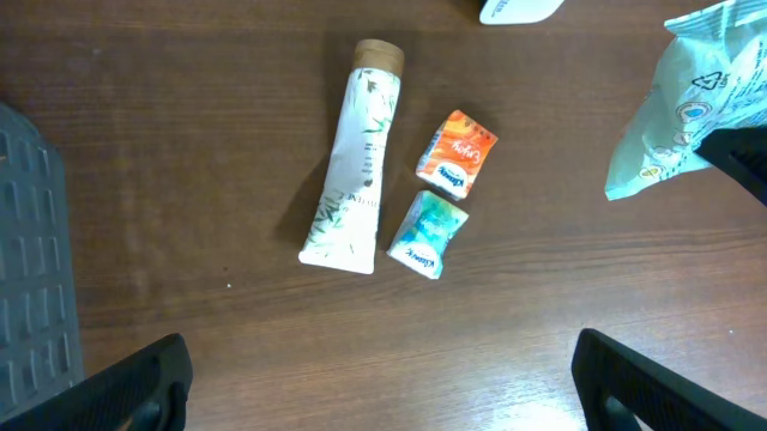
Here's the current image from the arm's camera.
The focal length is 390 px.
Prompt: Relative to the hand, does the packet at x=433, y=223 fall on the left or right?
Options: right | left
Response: right

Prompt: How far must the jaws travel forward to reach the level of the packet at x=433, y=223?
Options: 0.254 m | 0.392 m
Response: 0.254 m

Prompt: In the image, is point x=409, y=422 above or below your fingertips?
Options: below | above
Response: below

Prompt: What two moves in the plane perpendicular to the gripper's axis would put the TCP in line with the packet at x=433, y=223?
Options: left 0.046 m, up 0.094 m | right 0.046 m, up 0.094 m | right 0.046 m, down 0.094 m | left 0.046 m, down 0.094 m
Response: right 0.046 m, down 0.094 m

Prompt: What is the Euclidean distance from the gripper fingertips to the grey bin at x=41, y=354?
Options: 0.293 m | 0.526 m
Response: 0.293 m

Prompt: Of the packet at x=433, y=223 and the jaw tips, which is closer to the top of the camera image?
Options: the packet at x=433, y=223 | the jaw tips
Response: the packet at x=433, y=223

